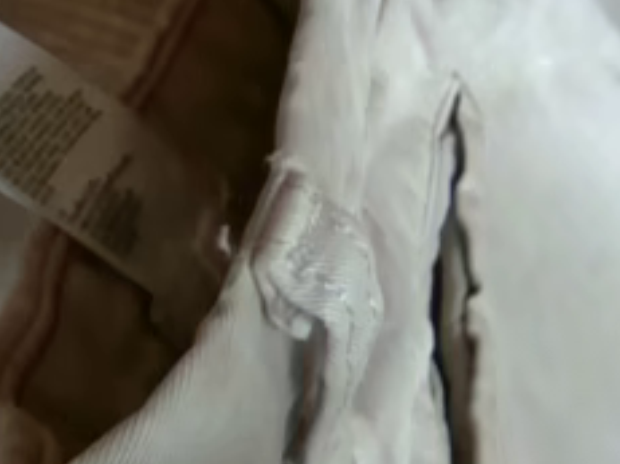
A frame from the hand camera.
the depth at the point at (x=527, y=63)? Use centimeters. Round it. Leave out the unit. 31
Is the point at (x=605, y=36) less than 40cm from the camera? Yep.
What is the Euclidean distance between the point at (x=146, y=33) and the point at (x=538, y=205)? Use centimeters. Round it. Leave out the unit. 15
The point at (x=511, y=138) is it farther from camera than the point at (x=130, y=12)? Yep.
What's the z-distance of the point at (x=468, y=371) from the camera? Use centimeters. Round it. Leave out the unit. 32
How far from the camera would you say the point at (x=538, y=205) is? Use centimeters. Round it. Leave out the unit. 33
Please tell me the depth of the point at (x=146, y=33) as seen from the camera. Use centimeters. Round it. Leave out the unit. 26
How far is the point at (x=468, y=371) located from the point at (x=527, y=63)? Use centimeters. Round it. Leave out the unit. 11
